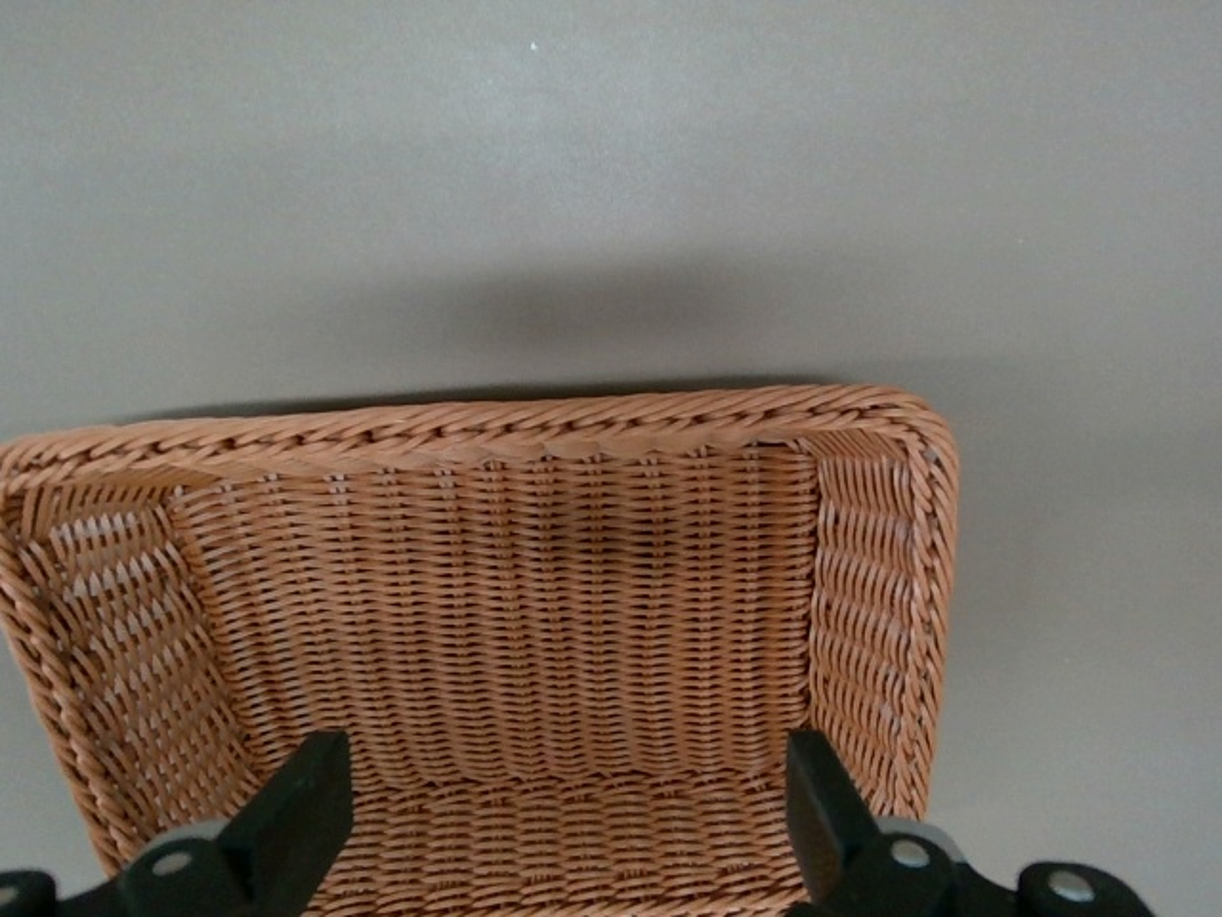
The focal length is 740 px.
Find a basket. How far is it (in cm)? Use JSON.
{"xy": [478, 423], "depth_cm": 24.5}
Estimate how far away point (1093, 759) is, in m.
0.383
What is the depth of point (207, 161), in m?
0.272
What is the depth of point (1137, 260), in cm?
29.6
